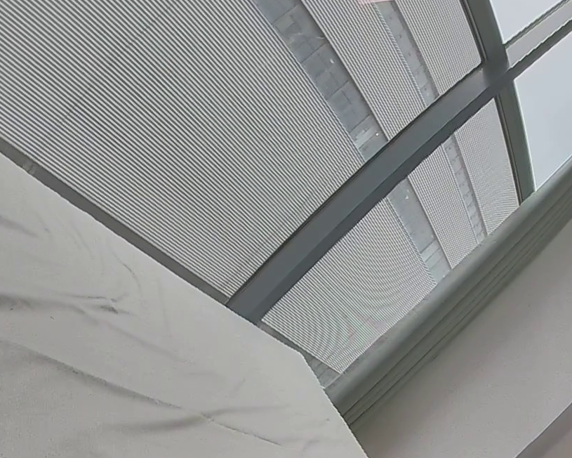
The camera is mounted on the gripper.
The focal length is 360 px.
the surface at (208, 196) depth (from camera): 133 cm
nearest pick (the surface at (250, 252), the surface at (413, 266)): The surface at (250, 252)
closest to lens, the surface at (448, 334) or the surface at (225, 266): The surface at (225, 266)
